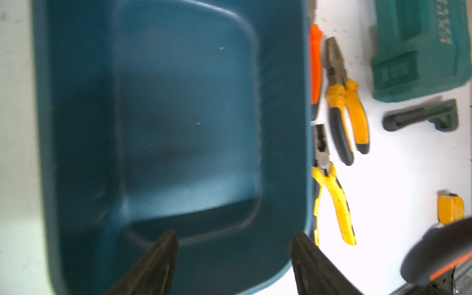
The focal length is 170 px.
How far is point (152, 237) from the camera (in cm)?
14.8
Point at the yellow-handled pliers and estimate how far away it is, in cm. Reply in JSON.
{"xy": [341, 96], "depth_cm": 21.4}
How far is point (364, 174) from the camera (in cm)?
26.2
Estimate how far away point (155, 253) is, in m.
0.074
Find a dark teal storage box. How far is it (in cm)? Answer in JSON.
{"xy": [174, 87], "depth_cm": 15.5}
